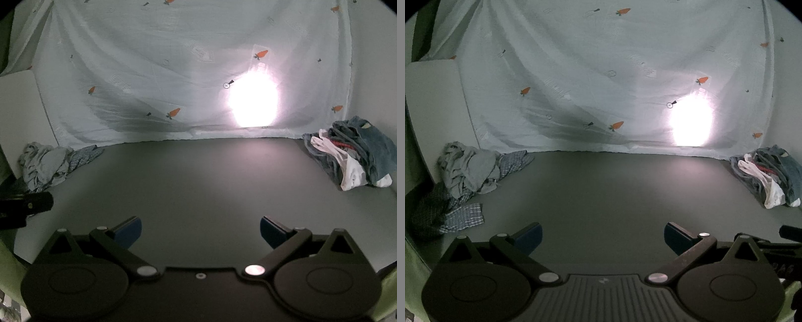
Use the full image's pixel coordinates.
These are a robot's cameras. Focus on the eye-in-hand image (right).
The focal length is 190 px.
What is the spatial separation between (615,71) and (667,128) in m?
0.379

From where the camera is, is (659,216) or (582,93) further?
(582,93)

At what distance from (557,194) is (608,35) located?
2.397ft

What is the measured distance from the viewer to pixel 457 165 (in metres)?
0.582

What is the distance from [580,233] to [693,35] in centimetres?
99.4

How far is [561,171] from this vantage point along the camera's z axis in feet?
2.585

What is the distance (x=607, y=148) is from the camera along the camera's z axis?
3.048 ft

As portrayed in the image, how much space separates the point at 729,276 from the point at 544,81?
90.3 centimetres

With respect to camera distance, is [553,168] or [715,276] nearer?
[715,276]

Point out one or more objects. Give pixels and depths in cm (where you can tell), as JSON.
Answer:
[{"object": "dark grey table", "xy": [616, 193], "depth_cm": 65.8}, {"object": "pale carrot-print sheet", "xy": [603, 74], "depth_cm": 74.4}, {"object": "white board", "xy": [432, 111]}]

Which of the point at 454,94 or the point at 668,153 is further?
the point at 668,153

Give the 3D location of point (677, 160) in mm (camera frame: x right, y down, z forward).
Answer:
(389, -94, 913)

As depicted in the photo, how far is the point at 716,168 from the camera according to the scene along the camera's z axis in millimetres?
854

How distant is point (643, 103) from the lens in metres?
0.804

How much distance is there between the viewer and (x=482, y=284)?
47 mm

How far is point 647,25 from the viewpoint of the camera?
615mm

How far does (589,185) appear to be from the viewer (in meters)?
0.702

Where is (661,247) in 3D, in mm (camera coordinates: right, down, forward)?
(155, 186, 453)
